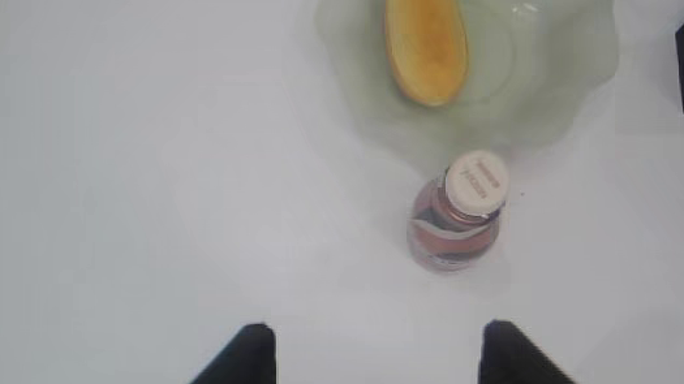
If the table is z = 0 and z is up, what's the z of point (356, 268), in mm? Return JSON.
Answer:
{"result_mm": 0}
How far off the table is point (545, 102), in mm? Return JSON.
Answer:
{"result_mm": 26}
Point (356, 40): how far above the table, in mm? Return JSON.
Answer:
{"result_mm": 38}
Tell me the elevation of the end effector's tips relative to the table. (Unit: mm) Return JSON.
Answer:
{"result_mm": 352}
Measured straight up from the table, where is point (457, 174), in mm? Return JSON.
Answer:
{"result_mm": 165}
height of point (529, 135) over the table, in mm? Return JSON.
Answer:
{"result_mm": 36}
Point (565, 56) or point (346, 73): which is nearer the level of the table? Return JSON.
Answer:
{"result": "point (565, 56)"}
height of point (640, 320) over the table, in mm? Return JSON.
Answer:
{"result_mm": 0}
